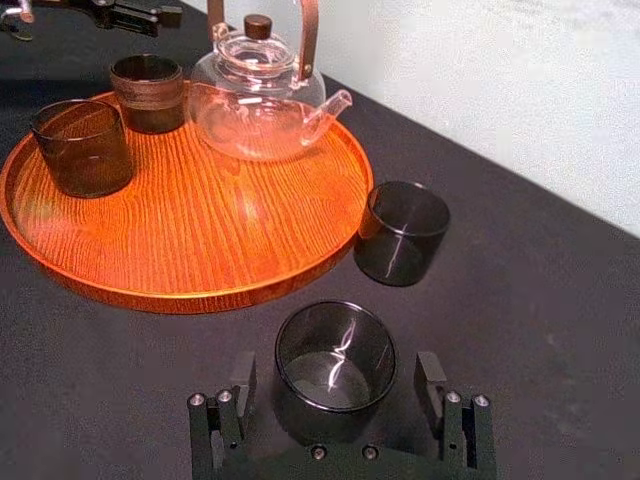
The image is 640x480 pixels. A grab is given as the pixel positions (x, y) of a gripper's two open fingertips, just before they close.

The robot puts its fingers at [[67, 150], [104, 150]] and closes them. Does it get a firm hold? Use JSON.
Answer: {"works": false, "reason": "misses"}

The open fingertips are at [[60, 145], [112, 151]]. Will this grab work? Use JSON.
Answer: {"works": false, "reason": "too_narrow"}

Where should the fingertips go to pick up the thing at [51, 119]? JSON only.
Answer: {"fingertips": [[28, 160], [139, 140]]}

